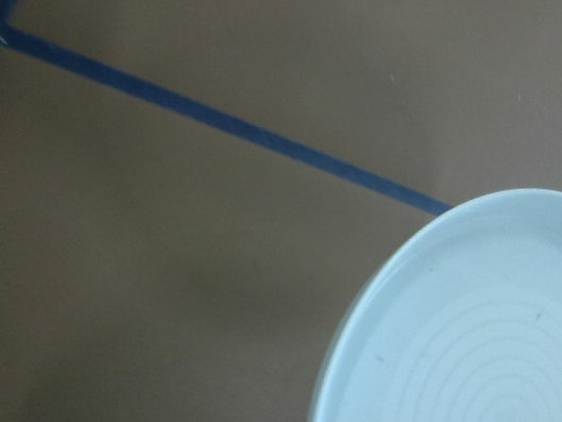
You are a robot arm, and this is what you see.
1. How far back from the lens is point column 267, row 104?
28.1 centimetres.
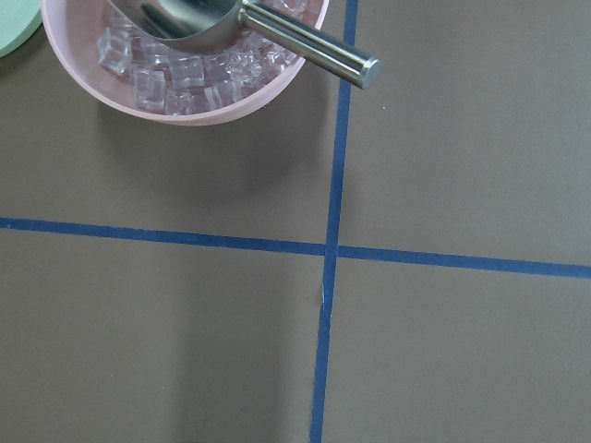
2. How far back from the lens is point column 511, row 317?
34.9 centimetres.
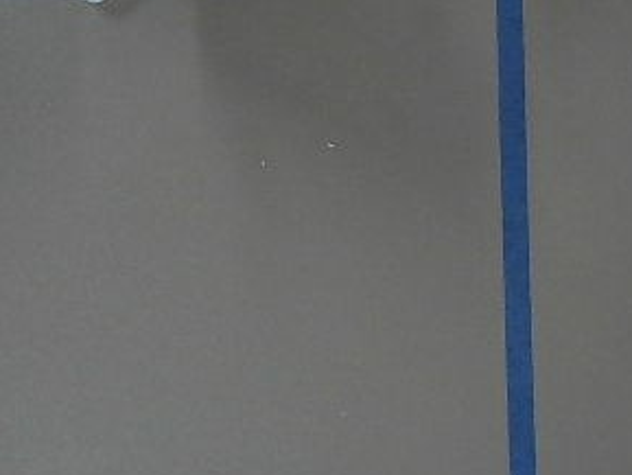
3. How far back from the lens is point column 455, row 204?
36.9 centimetres.
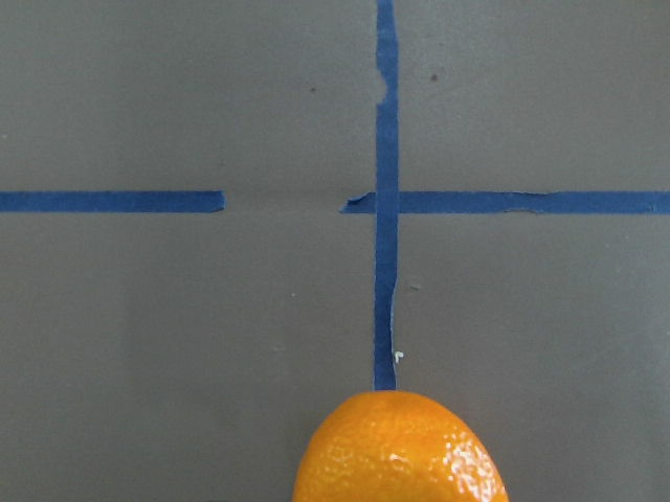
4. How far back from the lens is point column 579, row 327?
20.4 centimetres.
